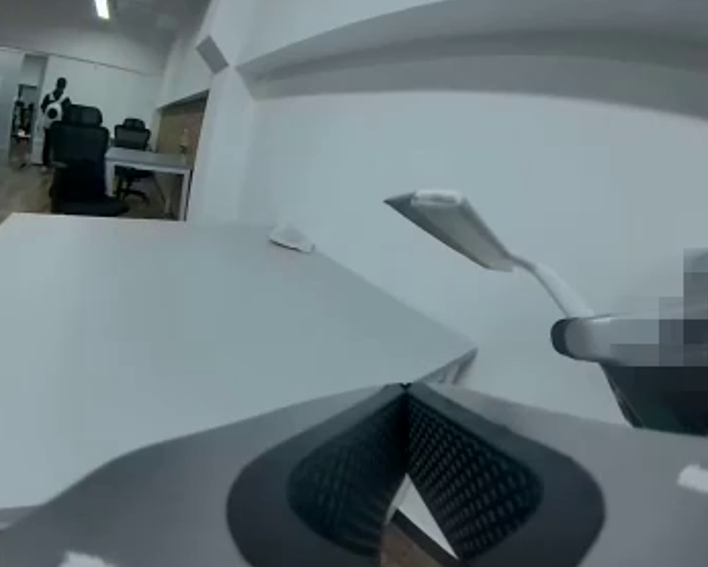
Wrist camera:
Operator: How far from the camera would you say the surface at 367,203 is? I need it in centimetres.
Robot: 94.2
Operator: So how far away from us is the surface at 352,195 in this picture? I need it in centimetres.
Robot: 99.1
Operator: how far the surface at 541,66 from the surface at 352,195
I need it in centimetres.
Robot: 66.9
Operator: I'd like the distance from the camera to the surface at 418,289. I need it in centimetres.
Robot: 82.1
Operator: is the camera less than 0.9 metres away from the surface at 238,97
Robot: no
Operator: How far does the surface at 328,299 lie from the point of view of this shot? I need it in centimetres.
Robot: 77.8
